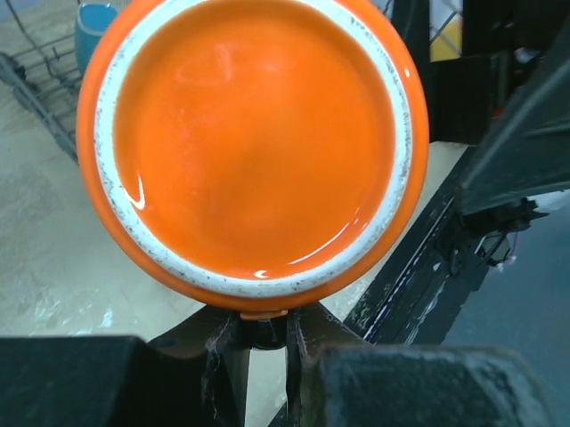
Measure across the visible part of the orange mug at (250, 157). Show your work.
Real size ≈ 8.0 cm
Endpoints: (79, 157), (427, 157)
Size in the image = 427 − 79 = 348 px
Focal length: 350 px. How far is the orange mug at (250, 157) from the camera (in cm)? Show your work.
Distance from the camera = focal length × real size ÷ size in the image = 350 × 8.0 ÷ 348 = 8.0 cm
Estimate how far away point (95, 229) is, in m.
0.470
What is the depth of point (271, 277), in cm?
8.4
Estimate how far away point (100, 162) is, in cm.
7.7
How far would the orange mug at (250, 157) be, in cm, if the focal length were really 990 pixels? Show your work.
Distance from the camera = focal length × real size ÷ size in the image = 990 × 8.0 ÷ 348 = 22.8 cm
